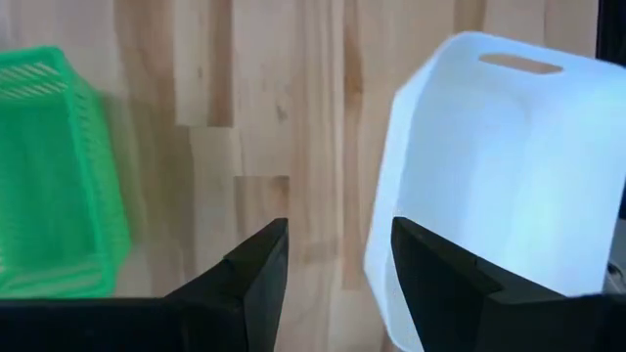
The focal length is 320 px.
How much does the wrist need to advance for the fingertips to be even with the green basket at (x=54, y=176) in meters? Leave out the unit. 0.132
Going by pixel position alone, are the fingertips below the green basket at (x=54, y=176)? yes
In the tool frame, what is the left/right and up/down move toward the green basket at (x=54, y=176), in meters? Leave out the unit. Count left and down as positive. (0.214, 0.026)
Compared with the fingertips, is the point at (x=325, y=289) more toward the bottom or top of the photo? bottom
